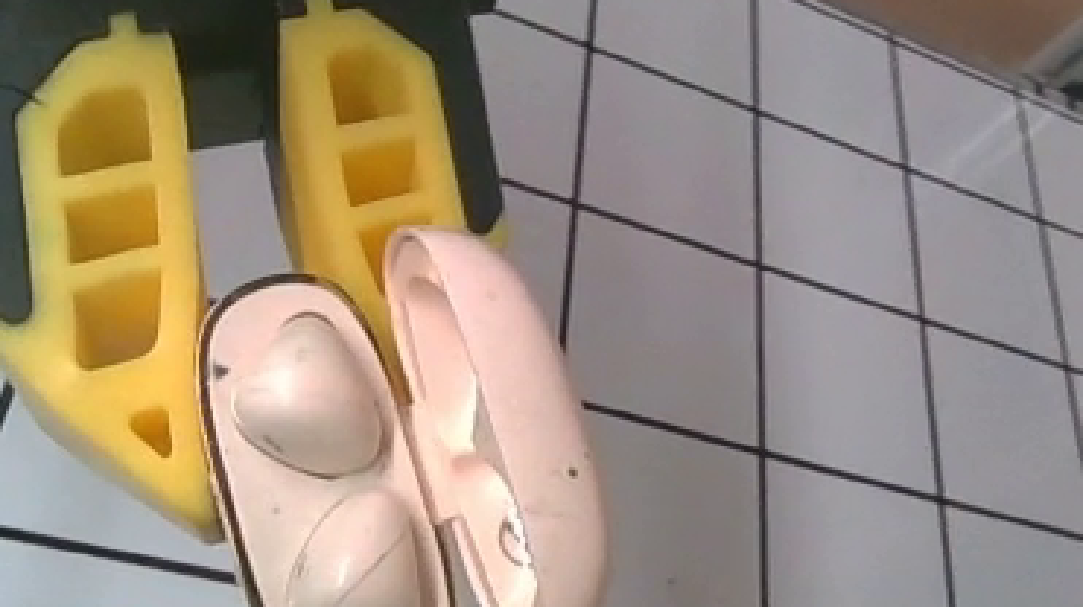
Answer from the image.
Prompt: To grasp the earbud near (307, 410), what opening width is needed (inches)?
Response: 0.7in.

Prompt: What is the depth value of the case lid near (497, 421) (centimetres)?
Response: 12.4cm.

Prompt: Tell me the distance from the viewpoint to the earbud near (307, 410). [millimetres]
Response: 128mm.

